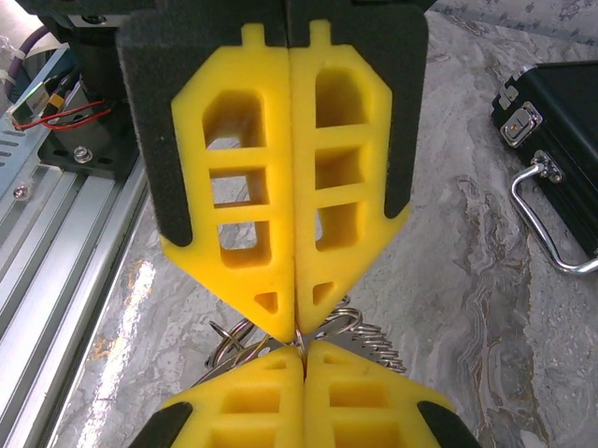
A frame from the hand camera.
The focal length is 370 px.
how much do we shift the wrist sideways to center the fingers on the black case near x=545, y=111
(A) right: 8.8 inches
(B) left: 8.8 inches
A

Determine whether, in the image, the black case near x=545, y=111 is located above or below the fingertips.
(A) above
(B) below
A

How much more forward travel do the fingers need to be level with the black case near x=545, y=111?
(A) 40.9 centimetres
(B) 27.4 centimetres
B

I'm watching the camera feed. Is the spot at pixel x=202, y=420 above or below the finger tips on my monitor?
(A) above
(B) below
B

